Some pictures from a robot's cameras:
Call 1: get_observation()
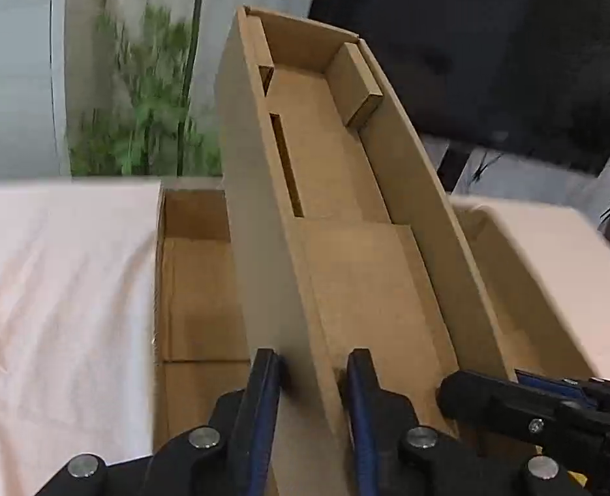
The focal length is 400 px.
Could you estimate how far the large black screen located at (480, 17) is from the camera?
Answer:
0.664 metres
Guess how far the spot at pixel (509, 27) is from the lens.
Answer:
0.679 metres
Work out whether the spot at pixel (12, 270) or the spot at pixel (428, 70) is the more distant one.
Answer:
the spot at pixel (428, 70)
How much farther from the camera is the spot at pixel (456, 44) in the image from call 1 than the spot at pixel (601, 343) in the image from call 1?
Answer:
0.227 metres
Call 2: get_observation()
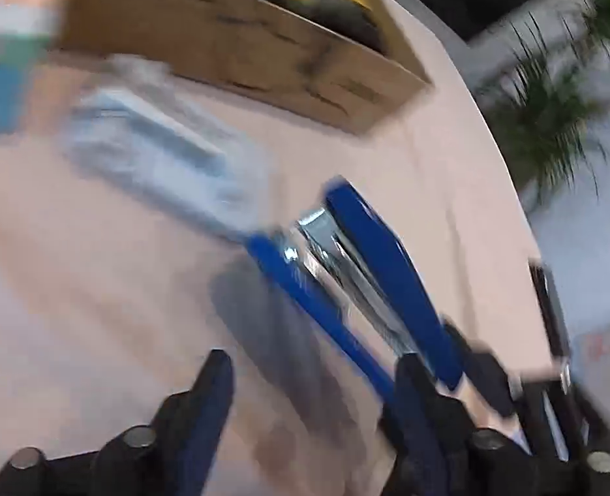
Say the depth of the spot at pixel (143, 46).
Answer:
0.203 metres
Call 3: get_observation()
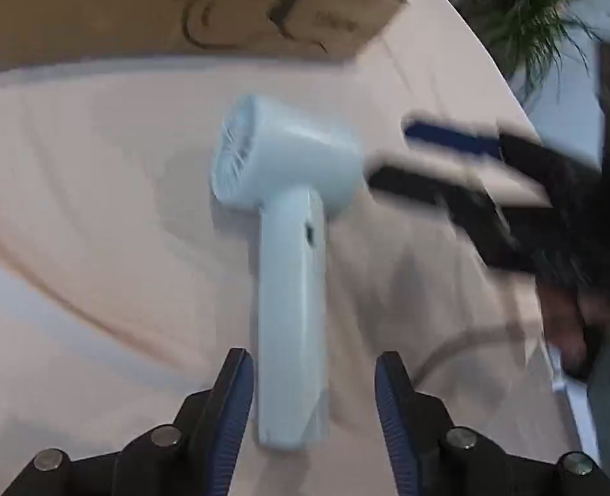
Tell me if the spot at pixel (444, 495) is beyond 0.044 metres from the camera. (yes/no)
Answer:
yes
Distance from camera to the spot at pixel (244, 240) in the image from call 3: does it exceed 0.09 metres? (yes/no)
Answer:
yes
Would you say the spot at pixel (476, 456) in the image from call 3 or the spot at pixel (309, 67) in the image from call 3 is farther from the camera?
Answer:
the spot at pixel (309, 67) in the image from call 3
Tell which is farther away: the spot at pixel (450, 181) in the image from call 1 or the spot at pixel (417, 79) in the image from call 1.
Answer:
the spot at pixel (450, 181) in the image from call 1
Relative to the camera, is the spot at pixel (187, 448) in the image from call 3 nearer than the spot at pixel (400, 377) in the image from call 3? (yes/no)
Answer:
yes
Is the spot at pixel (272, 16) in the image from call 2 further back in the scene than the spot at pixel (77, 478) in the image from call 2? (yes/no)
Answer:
yes
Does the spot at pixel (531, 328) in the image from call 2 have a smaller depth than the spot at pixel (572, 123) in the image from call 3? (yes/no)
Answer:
yes
